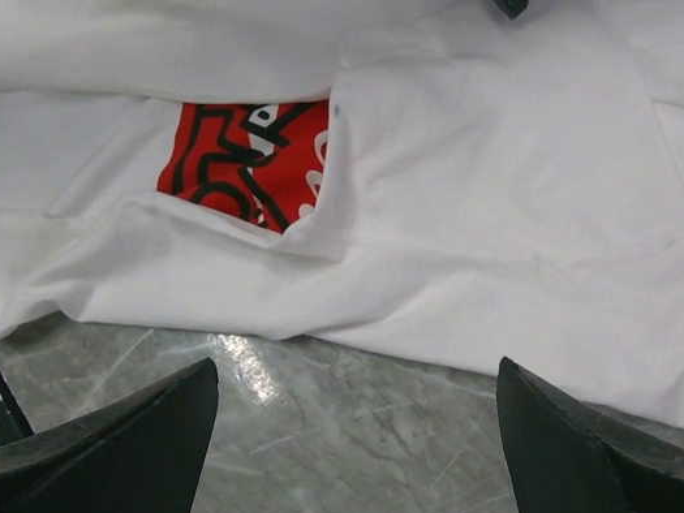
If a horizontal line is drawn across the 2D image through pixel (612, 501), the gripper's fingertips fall above it.
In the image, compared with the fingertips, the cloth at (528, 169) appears higher.
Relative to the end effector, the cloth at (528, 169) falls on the right.
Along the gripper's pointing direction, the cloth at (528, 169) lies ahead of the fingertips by 0.20 m.
